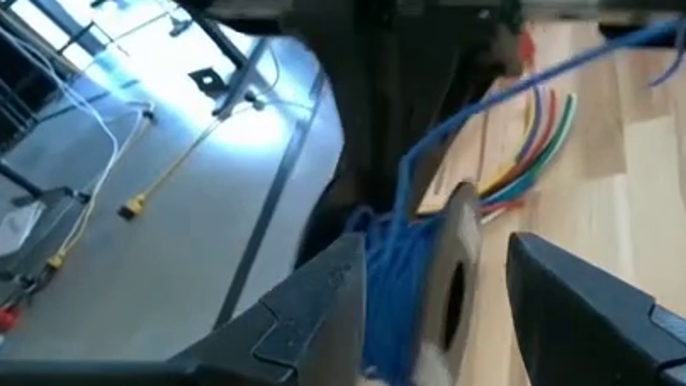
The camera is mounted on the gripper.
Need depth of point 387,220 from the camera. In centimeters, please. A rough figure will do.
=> 18 centimeters
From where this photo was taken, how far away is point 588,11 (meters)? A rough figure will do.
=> 0.16 meters
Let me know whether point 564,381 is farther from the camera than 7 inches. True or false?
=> False
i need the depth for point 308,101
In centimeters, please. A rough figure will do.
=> 275 centimeters
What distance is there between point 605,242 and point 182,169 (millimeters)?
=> 2830 millimeters
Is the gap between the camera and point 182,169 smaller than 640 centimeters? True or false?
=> True
